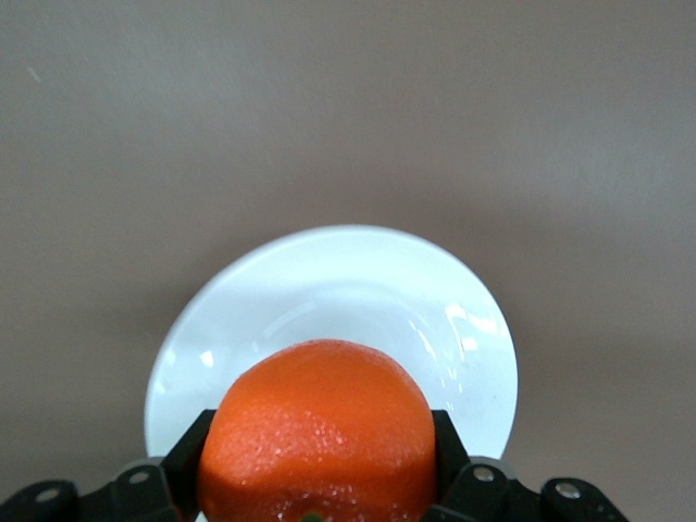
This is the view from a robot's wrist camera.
Input: Depth of the spot at <488, 452> from the viewer?
Output: Around 28.6 cm.
Input: Does the spot at <513, 120> appear deeper in the image than the spot at <75, 241>? Reply YES or NO.
Output: YES
Input: need distance the spot at <75, 467> to the spot at <488, 452>
Output: The distance is about 26.3 cm.
Input: please estimate depth for the spot at <680, 134>
Output: Depth: 31.7 cm.
Input: Is the spot at <605, 248> further back in the scene than the spot at <380, 214>? Reply YES or NO.
Output: YES
Input: distance from camera to the spot at <75, 467>?
Output: That's 25.3 cm.
Input: So how far is the spot at <380, 214> from the spot at <513, 120>?
Output: About 11.3 cm, straight-line.
